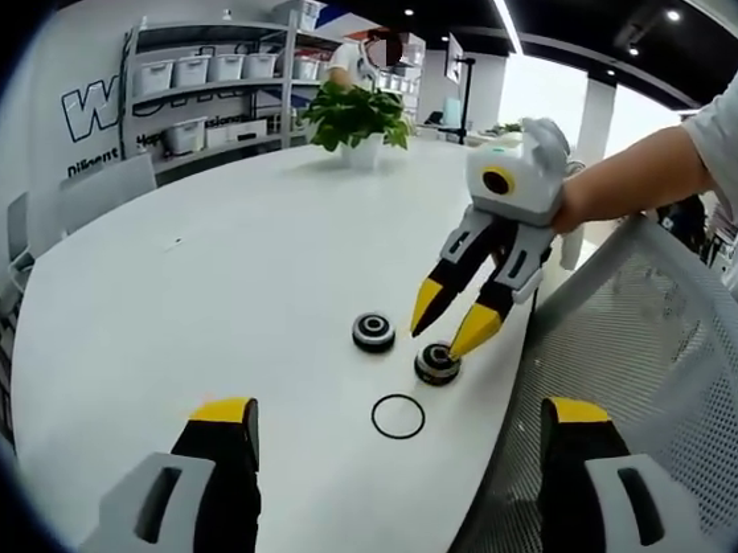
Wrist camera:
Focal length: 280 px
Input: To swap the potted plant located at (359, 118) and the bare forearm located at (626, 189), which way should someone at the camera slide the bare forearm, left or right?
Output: Left
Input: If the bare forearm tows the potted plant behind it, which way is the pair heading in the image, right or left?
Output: Right
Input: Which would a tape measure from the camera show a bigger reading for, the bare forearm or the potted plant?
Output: The potted plant
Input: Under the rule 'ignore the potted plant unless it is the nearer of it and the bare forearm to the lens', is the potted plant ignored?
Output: Yes
